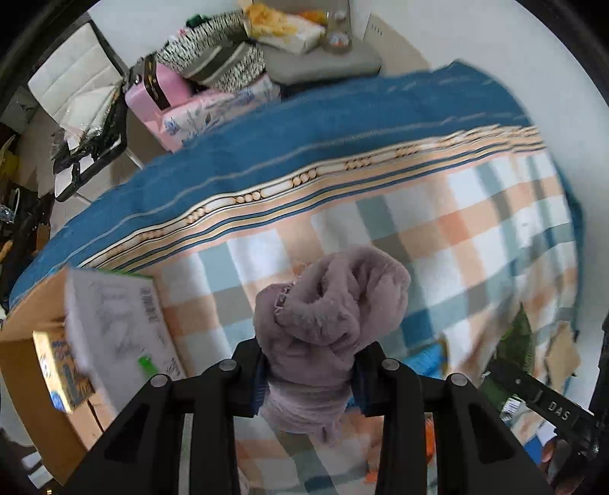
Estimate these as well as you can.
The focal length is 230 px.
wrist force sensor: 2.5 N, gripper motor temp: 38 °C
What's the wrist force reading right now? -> The wrist force sensor reads 2.5 N.
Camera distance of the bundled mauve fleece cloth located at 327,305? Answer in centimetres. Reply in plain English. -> Roughly 7.7 centimeters.
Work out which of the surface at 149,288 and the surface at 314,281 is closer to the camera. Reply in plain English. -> the surface at 314,281
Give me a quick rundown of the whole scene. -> The gripper is over a bed with a checked cover that has a blue border, and a soft mauve bundle sits between its fingers. An open box with cartons in it is on the left, and some colorful packets are partly hidden on the right. Chairs with assorted items piled on them are in the background.
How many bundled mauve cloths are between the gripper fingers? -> There is one bundled mauve cloth between the fingers.
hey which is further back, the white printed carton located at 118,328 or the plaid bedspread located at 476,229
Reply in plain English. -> The more distant is the plaid bedspread.
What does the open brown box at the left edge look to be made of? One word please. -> Cardboard
